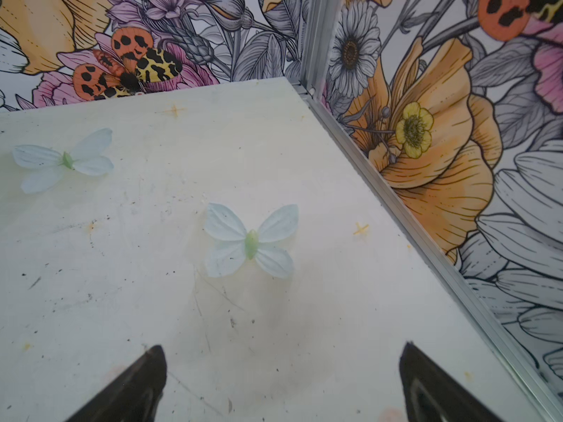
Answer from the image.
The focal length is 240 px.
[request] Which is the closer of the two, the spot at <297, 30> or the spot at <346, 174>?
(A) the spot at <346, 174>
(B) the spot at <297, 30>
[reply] (A) the spot at <346, 174>
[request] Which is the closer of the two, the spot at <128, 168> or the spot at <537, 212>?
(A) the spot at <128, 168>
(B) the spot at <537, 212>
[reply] (B) the spot at <537, 212>
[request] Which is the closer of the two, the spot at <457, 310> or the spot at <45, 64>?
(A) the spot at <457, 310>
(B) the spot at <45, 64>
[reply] (A) the spot at <457, 310>
